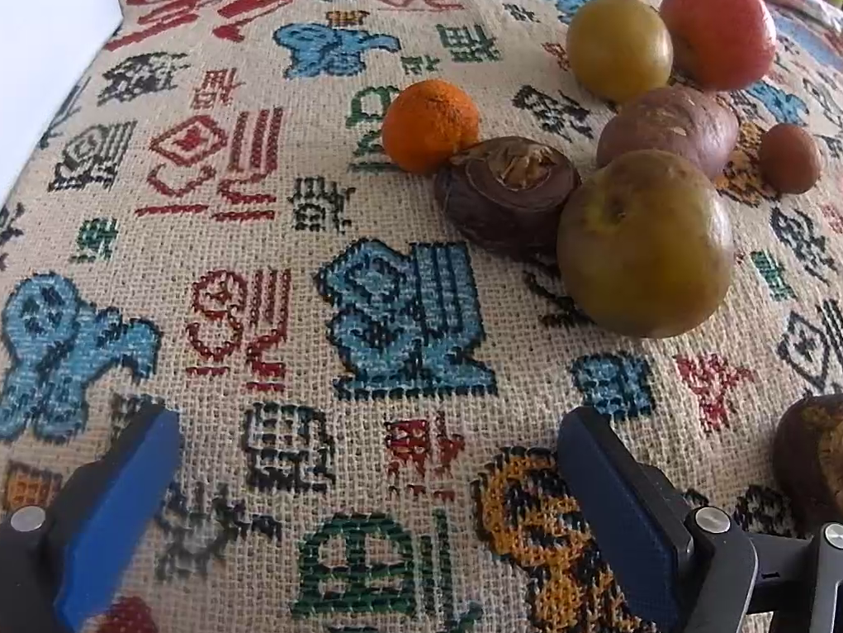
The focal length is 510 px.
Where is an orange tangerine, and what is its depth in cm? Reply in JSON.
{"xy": [432, 126], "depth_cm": 15.0}
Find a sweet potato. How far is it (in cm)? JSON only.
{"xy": [669, 130], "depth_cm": 13.1}
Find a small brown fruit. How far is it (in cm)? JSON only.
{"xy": [788, 157], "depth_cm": 15.4}
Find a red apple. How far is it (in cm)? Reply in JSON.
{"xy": [718, 29], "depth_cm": 17.9}
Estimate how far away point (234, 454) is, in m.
0.11
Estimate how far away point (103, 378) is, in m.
0.12
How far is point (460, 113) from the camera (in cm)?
15.0
